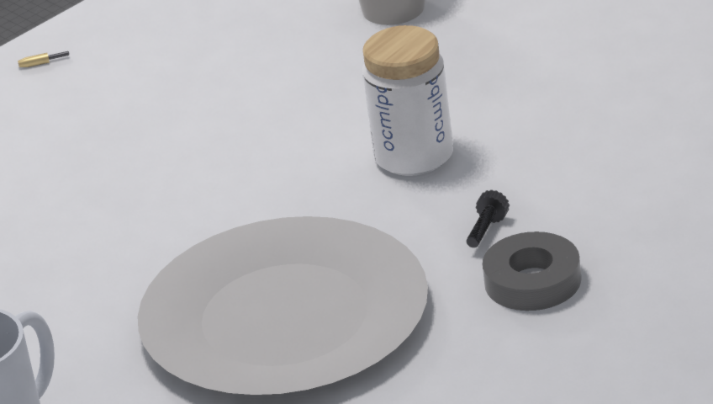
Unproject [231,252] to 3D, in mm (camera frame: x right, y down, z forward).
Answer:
(-93, 37, 2061)

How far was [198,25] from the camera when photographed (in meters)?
2.360

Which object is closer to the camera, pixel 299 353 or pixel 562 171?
pixel 299 353

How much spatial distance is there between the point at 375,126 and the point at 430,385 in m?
0.273

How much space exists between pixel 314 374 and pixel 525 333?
156 millimetres

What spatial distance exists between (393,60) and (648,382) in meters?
0.342

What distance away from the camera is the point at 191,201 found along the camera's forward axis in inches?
84.33

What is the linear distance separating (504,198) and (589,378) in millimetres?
205

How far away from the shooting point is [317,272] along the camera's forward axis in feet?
6.692

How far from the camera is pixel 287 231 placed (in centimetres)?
207.2

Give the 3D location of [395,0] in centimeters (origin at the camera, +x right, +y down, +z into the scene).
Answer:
(3.3, -16.9, 230.6)

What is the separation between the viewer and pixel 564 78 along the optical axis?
7.299ft

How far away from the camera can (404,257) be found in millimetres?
2024

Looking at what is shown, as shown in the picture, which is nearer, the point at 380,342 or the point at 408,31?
the point at 380,342

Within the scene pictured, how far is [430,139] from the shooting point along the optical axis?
6.937ft

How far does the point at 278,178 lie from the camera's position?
7.070 feet
